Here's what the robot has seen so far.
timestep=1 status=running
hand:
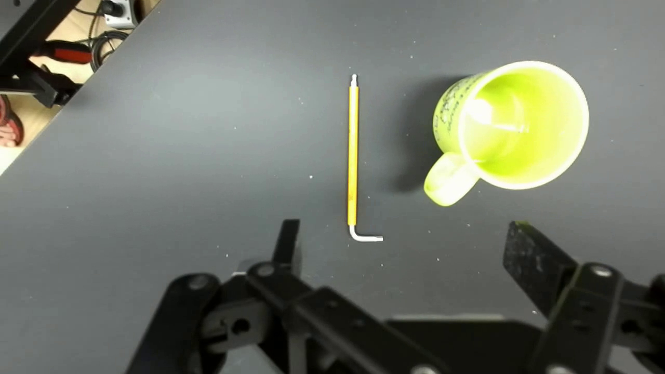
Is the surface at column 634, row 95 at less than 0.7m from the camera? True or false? true
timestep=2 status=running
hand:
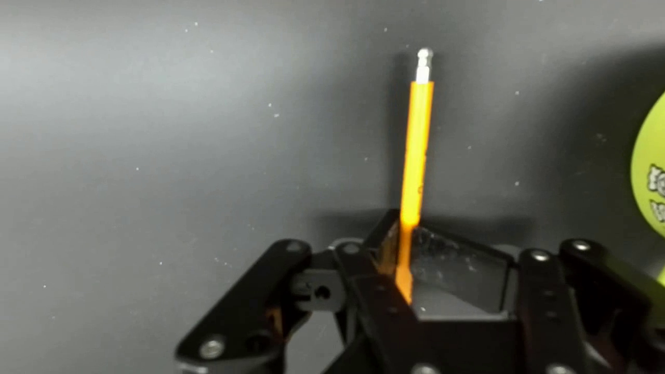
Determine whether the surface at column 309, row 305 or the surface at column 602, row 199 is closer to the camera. the surface at column 309, row 305
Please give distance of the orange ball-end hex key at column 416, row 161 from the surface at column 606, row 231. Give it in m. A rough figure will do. 0.09m
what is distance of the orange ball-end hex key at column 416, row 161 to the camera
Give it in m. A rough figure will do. 0.14m
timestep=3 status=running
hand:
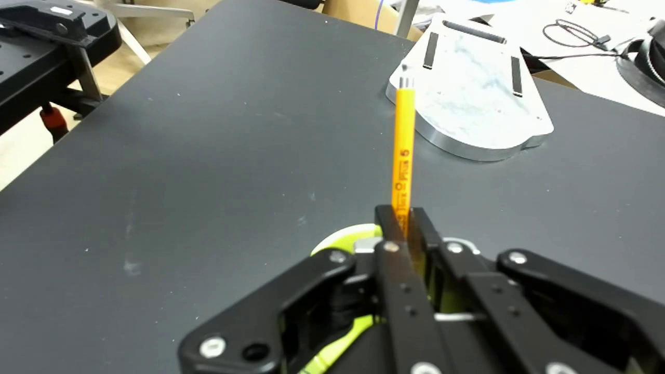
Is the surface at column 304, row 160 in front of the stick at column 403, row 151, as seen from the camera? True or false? false
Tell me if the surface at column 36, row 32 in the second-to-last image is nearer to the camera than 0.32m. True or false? true
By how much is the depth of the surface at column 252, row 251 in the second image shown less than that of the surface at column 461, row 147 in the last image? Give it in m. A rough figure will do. 0.21m
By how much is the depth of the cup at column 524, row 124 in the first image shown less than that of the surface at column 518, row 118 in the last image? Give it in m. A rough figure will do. 0.09m
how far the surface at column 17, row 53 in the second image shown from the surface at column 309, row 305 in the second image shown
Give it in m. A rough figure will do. 0.17m
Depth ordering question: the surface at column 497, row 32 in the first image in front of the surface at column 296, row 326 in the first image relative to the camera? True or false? false
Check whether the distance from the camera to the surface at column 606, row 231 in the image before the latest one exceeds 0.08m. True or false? true
